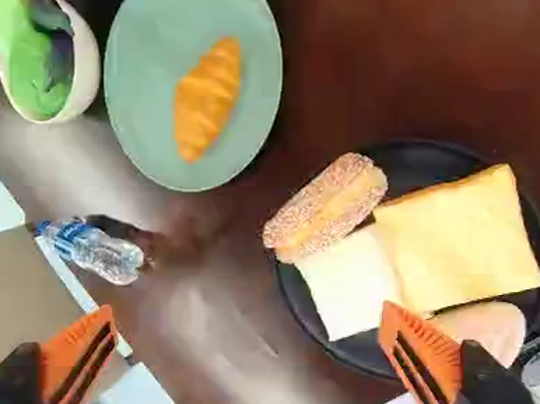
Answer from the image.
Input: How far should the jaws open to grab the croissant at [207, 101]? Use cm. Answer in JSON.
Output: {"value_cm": 6.8}
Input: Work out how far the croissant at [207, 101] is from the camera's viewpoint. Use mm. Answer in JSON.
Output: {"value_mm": 368}
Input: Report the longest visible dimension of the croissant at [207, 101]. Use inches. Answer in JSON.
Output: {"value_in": 5.4}
